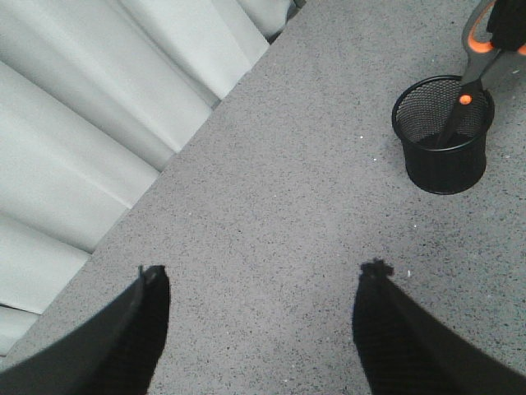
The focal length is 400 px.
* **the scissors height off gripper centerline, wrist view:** up by 49 millimeters
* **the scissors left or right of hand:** right
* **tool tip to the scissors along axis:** 258 millimeters
